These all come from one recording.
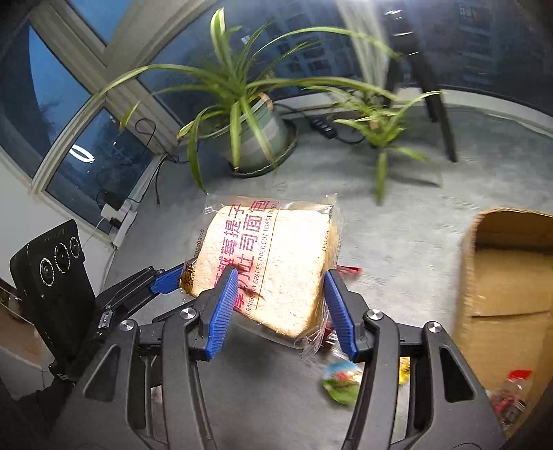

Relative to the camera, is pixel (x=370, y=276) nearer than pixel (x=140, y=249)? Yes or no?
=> yes
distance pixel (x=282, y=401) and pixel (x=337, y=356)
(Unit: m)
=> 0.084
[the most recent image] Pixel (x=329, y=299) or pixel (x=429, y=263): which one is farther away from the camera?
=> pixel (x=429, y=263)
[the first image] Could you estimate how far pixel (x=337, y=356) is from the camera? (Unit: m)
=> 0.180
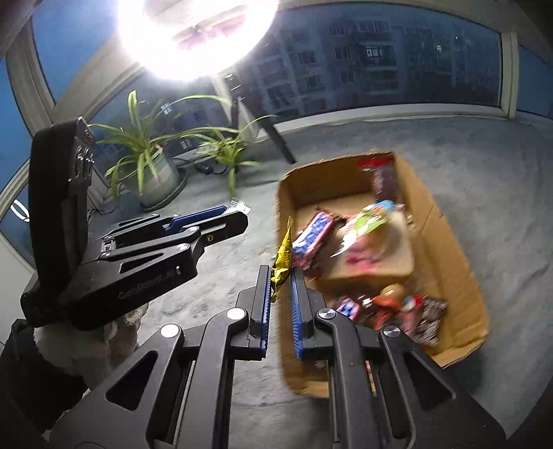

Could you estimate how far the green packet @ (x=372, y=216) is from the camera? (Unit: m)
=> 0.197
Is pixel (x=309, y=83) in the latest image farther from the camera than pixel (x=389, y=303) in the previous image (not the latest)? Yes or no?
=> yes
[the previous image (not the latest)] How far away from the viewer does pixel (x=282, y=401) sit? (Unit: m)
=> 0.173
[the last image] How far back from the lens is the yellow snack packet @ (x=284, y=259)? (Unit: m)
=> 0.119
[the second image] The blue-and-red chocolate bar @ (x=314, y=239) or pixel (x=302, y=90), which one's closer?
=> blue-and-red chocolate bar @ (x=314, y=239)
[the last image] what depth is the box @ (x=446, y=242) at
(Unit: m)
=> 0.162
